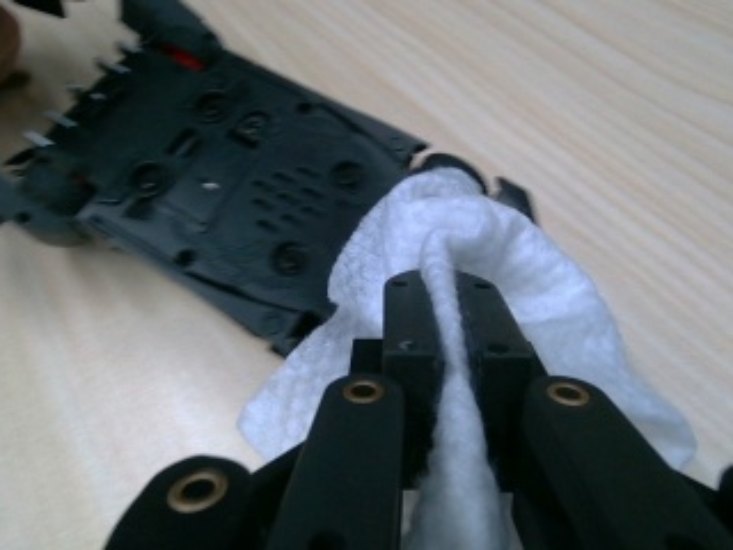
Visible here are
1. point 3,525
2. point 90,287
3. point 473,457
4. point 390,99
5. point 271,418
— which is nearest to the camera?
point 473,457

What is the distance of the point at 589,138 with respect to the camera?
6.60 inches

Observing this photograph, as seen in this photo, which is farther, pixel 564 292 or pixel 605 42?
pixel 605 42

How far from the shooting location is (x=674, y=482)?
5.0cm

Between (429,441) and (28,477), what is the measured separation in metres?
0.118

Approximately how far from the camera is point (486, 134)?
0.175 m

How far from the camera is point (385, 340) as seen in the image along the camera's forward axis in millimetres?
76

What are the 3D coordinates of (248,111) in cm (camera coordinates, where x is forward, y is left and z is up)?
(14.1, 3.3, 4.6)

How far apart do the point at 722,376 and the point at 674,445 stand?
4.7 centimetres

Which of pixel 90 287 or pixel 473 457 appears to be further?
pixel 90 287

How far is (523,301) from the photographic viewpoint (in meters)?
0.107

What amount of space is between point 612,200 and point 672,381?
5.9 cm

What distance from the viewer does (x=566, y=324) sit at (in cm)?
10.0

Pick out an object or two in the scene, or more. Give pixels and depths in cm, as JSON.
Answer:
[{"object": "white wipe", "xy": [475, 264], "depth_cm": 10.7}]

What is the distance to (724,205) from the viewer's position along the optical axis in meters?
0.148

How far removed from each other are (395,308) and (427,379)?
0.016 meters

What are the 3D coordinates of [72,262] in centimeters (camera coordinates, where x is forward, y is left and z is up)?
(17.0, 9.8, 0.4)

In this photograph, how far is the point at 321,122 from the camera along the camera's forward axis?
0.140 m
